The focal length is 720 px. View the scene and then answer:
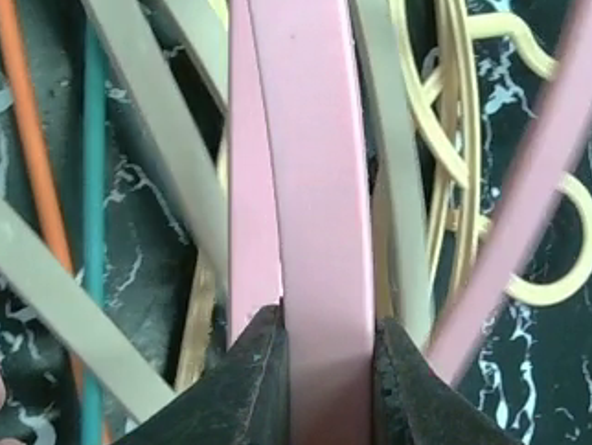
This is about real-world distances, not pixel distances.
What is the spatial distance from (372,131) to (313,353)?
18.0 cm

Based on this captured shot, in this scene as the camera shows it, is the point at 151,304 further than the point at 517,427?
No

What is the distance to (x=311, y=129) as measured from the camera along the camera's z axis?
116 millimetres

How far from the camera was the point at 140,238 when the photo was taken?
0.922ft

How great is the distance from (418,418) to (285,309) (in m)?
0.039

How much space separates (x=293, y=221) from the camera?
0.389ft

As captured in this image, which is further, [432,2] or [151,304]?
[432,2]

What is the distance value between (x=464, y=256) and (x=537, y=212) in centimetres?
10.4

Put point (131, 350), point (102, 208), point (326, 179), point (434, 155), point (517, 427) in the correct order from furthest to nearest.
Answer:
1. point (517, 427)
2. point (434, 155)
3. point (102, 208)
4. point (131, 350)
5. point (326, 179)

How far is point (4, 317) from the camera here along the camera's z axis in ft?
0.863

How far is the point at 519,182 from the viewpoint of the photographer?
0.220m

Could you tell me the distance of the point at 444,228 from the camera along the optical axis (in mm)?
329

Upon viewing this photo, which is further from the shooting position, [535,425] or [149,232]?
[535,425]

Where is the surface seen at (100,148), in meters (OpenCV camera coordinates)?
(-0.071, -0.027, 0.268)

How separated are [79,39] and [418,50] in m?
0.144

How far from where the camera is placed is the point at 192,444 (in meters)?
0.080

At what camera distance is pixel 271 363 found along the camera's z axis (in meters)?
0.110

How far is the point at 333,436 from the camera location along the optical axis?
0.125m

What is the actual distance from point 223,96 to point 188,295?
81 millimetres

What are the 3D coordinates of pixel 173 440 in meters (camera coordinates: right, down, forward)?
(-0.014, 0.025, 0.082)

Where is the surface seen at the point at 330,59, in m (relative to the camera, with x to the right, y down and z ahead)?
(0.006, -0.026, 0.114)

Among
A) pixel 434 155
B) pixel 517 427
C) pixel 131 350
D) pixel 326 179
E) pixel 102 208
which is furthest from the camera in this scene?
pixel 517 427

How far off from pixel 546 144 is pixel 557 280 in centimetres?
16.8
